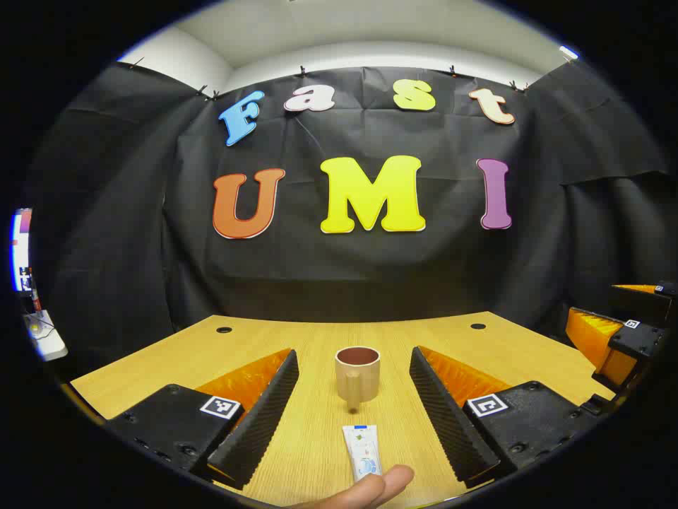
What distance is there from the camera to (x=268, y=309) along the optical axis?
72.9cm

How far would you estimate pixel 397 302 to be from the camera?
69.8 cm

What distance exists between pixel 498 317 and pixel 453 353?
0.326 metres

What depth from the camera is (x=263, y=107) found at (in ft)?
2.457

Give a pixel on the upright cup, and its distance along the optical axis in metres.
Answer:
(357, 373), 0.276 metres

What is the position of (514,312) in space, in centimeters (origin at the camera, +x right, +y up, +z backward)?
(64.2, -24.0, -62.1)

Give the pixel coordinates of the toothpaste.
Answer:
(361, 449)

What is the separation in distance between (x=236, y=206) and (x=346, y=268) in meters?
0.469

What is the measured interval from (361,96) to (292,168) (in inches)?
18.24

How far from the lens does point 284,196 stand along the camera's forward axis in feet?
2.400

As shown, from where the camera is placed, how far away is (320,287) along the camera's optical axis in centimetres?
71.3

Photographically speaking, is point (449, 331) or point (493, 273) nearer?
point (449, 331)

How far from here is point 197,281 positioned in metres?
0.744

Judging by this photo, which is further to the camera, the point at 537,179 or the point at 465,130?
the point at 465,130

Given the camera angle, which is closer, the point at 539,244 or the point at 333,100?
the point at 539,244

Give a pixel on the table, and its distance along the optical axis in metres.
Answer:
[246,339], 0.546 metres

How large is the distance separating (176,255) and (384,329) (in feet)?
2.719

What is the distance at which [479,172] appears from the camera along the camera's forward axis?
66.8 cm

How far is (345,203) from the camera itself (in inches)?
27.81

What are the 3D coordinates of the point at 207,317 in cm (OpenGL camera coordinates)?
(-48.1, -25.3, -68.7)
